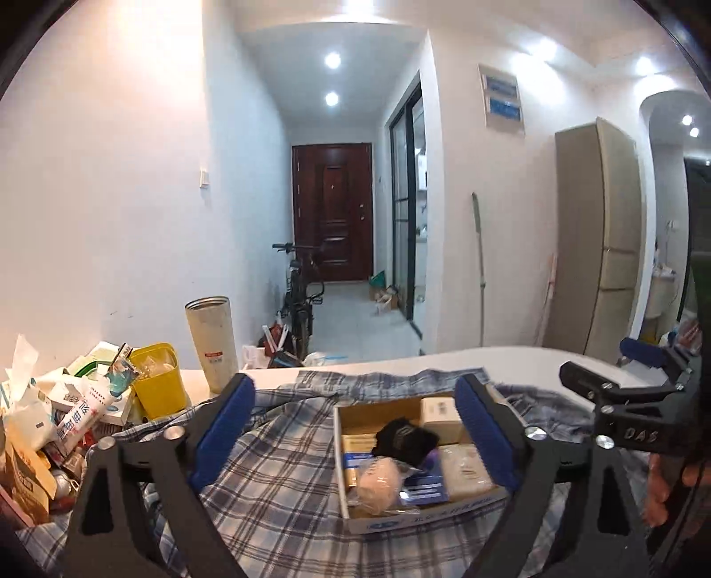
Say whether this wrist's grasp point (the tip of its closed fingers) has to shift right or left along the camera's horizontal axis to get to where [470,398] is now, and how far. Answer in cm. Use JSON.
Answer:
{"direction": "right", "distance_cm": 4.5}

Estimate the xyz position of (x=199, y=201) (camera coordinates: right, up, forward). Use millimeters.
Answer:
(-727, 464, 1070)

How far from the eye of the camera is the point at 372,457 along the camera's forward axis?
266mm

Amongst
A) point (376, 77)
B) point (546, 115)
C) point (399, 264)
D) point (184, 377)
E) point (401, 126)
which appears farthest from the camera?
point (399, 264)

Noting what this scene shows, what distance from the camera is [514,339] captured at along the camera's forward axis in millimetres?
1703

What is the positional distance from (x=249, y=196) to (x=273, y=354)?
1.168 m

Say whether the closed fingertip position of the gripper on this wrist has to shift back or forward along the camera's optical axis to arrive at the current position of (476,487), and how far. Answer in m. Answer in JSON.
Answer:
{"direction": "forward", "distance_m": 0.088}

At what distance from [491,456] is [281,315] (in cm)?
243.0

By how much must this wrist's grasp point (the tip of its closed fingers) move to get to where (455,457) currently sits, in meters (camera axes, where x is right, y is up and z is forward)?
(0.117, -0.148, 0.134)

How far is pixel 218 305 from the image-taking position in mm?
439

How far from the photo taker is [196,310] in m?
0.383

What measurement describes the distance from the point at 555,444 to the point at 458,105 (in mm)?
1794

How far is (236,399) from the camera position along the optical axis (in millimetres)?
90

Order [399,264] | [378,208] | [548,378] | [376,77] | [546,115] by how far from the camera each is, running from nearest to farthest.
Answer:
1. [548,378]
2. [546,115]
3. [376,77]
4. [399,264]
5. [378,208]

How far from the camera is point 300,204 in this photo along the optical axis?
3.894 m

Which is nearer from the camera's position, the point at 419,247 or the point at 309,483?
the point at 309,483

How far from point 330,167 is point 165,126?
3.395 m

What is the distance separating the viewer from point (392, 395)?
441 millimetres

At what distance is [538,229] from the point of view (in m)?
1.499

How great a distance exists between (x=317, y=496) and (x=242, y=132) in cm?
200.2

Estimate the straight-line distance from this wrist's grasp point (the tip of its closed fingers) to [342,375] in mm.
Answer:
390

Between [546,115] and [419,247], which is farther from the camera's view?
[419,247]

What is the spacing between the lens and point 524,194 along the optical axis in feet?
4.687

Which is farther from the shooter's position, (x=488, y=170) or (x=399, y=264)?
(x=399, y=264)

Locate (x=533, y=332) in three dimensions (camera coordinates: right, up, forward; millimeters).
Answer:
(1322, -237, 1705)

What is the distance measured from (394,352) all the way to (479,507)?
76.45 inches

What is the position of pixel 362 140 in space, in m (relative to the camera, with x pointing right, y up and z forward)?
(0.111, 2.414, 3.634)
